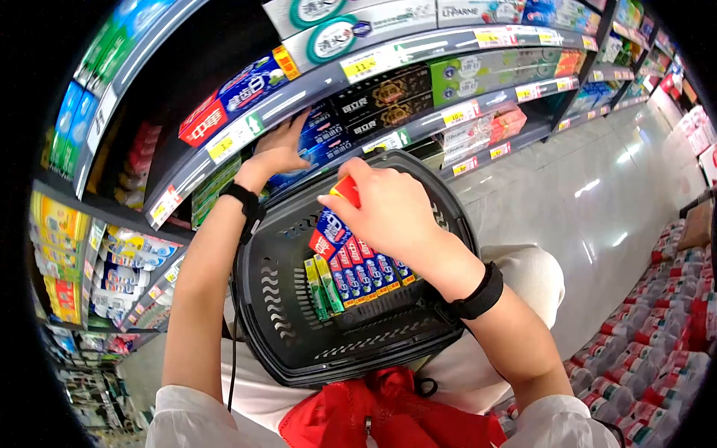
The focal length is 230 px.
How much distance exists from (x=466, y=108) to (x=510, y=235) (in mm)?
471

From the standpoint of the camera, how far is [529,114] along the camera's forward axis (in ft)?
2.088

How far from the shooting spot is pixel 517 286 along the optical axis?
238 millimetres

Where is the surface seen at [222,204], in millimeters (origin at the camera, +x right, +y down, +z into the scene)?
(-199, -46, 239)

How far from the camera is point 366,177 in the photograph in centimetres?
20.5

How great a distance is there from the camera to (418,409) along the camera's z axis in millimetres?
276

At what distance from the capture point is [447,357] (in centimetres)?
31.5

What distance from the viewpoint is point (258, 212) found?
1.066 ft

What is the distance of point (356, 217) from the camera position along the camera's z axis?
21.3cm

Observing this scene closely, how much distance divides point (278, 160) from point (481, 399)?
489mm

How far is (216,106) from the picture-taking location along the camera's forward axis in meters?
0.206

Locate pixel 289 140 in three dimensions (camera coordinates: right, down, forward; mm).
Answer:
(-151, -167, 337)

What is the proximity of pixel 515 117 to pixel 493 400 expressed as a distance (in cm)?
76.5

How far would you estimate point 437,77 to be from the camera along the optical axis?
336 millimetres

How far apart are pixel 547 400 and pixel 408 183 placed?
10.47 inches

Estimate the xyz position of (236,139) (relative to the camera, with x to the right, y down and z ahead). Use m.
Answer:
(-0.204, -0.144, 0.258)
